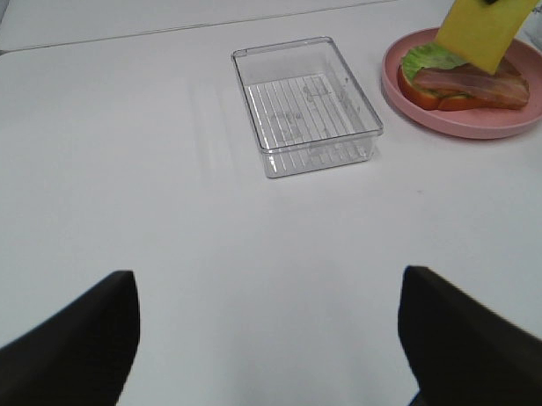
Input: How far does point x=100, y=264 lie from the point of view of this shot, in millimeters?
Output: 411 millimeters
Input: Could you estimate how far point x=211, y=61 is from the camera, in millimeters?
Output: 616 millimeters
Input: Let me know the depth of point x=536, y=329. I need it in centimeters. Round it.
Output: 36 centimeters
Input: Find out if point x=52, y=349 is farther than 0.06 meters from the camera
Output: yep
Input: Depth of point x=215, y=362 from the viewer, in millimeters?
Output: 353 millimeters
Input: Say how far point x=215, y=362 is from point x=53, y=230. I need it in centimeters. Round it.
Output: 22 centimeters
